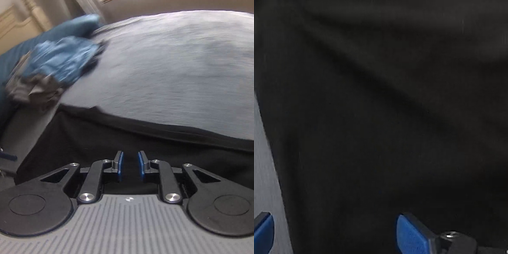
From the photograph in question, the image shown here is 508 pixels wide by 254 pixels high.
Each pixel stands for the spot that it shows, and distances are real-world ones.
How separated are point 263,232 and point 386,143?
0.115 m

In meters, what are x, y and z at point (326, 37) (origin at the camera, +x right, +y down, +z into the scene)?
(-0.039, -0.067, 0.232)

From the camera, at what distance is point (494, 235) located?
0.213 metres

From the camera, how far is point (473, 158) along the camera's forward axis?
0.741 ft

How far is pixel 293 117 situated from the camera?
20.3 centimetres

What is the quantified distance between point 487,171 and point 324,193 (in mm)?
117

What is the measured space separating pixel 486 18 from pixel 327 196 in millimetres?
222

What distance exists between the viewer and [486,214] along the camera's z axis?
0.708ft

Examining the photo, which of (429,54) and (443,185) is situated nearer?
(443,185)

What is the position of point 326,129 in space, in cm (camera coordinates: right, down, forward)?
(-3.5, 0.2, 20.6)

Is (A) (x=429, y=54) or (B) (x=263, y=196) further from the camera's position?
(A) (x=429, y=54)

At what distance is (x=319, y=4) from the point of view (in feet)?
0.797

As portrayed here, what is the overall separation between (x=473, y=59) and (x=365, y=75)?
3.78 inches

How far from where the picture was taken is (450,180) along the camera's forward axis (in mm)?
215

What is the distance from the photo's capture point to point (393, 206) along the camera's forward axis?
19.8 centimetres

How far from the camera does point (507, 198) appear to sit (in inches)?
8.84

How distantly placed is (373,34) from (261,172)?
13.2cm

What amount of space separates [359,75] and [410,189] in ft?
0.283

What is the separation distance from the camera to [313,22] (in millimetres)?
234

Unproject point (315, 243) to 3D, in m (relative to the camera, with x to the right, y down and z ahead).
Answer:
(-0.037, 0.068, 0.180)
